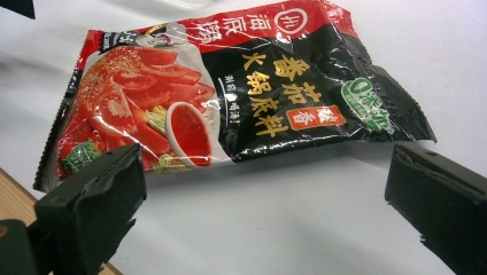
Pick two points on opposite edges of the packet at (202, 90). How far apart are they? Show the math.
Physical size ≈ 22.6 cm
Opposite edges: (60, 110), (380, 67)
Size in pixels = √((380 - 60)² + (110 - 67)²) = 323 px
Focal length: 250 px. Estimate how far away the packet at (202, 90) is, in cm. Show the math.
Distance = focal length · physical size / size in pixels = 250 · 22.6 / 323 = 17.5 cm
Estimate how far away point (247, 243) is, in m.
0.14
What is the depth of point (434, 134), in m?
0.17
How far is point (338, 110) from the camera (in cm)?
15.5
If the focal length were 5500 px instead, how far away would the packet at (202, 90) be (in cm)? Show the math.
Distance = focal length · physical size / size in pixels = 5500 · 22.6 / 323 = 384.8 cm
